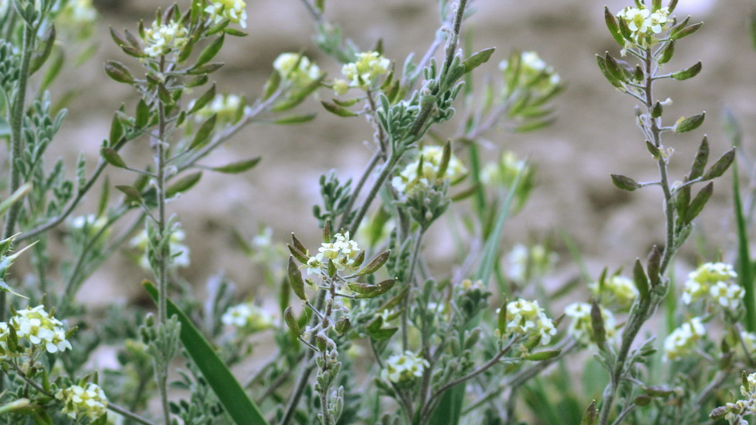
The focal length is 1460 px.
Query: Roughly how far is the white flower seen at (427, 172) from the raceme of flowers seen at (23, 330) in the actual scene (centimetres)?
Result: Approximately 8.5 cm
Query: depth from camera for the white flower seen at (427, 172)
[centimetres]
Result: Approximately 29.5 cm
Query: Depth-wise, the raceme of flowers seen at (23, 330) or the spot at (558, 36): which comes first?
Result: The raceme of flowers seen at (23, 330)
Query: distance the spot at (593, 208) and the spot at (622, 120)
[centimetres]
Result: Approximately 4.3 cm
